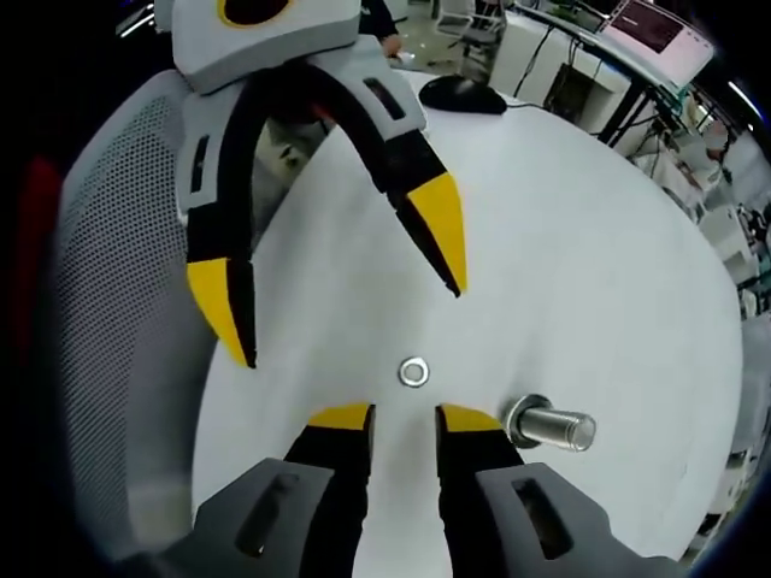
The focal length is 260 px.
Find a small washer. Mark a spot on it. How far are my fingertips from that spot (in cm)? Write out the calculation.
Where the fingertips would meet: at (401, 411), depth ≈ 12.5 cm
Small washer: at (413, 370), depth ≈ 15.7 cm
Ahead = object depth − fingertip depth = 15.7 − 12.5 = 3.2 cm
Right of the fingertips ≈ 0.8 cm
Down from the fingertips ≈ -1.3 cm
Total distance = √(ahead² + right² + down²) = √(3.2² + 0.8² + (-1.3)²) = 3.5 cm
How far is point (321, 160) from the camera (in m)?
0.210
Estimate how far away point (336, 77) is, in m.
0.075
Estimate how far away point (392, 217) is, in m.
0.191
